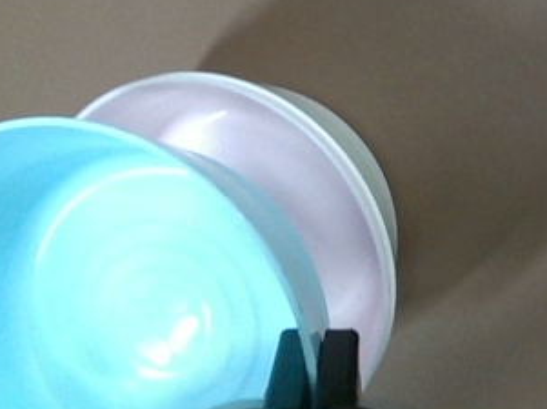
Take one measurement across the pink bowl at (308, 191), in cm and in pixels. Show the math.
Physical size: about 10.3 cm
Edge pixels: (165, 74), (395, 291)
Size in the image = sqrt((395 - 165)^2 + (291 - 74)^2) = 316 px
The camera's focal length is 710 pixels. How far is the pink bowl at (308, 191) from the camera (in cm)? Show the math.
Depth = focal length * physical size / size in the image = 710 * 10.3 / 316 = 23.1 cm
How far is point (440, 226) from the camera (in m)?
0.230
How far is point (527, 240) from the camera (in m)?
0.221
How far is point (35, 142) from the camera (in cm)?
15.3
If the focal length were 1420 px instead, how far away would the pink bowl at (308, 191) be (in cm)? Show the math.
Depth = focal length * physical size / size in the image = 1420 * 10.3 / 316 = 46.3 cm
